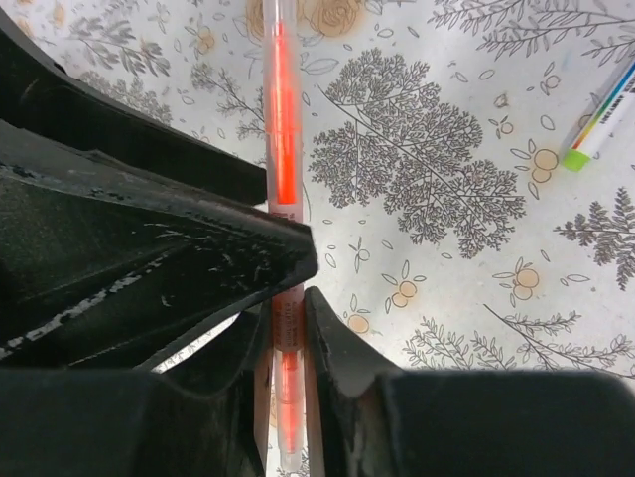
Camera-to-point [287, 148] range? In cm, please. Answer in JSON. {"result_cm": 11.1}
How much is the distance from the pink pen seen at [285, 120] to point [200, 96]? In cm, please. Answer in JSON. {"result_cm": 20.1}
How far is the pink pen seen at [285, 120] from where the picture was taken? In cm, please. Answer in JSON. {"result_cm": 11.0}
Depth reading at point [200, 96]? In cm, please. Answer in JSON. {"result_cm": 28.6}
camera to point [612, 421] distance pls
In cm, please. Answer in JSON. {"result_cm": 3.3}
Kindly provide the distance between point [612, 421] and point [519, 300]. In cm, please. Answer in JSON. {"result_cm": 21.2}
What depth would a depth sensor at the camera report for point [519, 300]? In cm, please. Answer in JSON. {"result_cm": 22.8}
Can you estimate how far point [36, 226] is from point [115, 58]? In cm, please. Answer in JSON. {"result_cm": 27.6}
